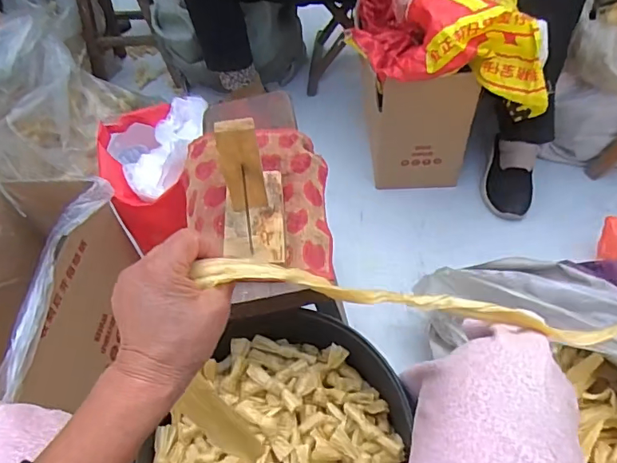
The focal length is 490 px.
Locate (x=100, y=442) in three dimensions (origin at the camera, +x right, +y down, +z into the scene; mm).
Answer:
(-125, 127, 284)

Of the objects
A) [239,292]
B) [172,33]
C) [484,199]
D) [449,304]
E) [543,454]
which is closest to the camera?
[543,454]

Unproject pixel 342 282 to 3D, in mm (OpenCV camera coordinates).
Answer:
(73, 111, 1068)

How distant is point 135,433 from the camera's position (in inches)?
11.70

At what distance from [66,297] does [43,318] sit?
0.084 metres

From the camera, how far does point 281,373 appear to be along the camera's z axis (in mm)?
621

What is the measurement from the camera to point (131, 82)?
1636 millimetres

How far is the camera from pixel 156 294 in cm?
31.3

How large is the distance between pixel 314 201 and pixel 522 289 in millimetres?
441

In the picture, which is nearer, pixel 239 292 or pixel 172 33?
pixel 239 292

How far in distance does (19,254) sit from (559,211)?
3.731ft

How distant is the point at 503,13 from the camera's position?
0.826 metres

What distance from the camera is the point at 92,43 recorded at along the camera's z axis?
1522 millimetres

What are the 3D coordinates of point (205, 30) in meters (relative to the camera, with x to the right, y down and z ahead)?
(-0.264, -0.513, 1.224)

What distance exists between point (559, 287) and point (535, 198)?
37.6 centimetres

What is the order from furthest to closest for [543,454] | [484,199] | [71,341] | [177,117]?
1. [484,199]
2. [177,117]
3. [71,341]
4. [543,454]

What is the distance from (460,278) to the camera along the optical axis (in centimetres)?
84.9

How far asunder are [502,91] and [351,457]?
695 millimetres

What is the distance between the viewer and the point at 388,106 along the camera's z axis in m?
1.022

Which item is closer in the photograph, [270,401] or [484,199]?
[270,401]

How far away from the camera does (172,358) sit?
0.312m

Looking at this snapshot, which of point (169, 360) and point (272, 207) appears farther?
point (272, 207)

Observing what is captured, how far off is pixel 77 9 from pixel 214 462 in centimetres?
140.1
